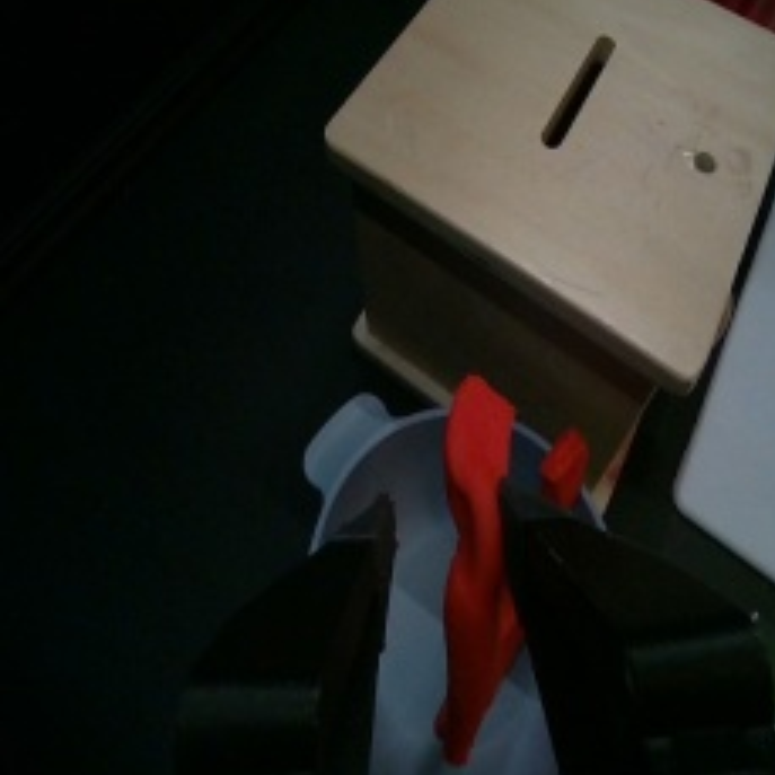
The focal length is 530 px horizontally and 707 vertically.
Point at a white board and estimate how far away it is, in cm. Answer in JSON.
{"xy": [773, 465], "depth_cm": 31.1}
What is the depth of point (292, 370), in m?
0.341
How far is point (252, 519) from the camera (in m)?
0.310
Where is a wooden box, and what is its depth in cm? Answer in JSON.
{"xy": [556, 194], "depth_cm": 22.0}
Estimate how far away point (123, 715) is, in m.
0.277
